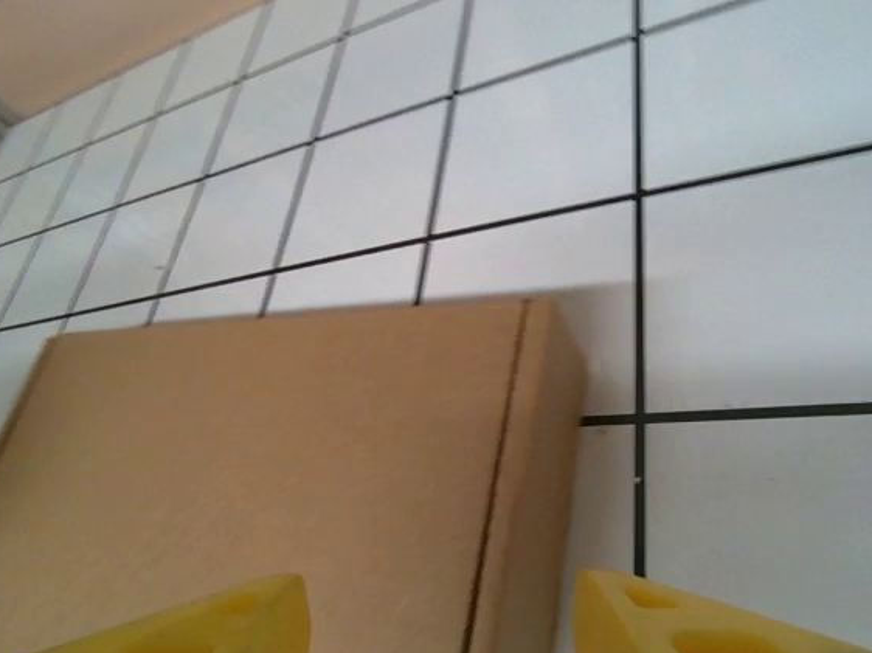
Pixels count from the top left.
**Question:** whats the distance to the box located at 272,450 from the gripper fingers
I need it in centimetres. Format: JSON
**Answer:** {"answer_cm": 13.7}

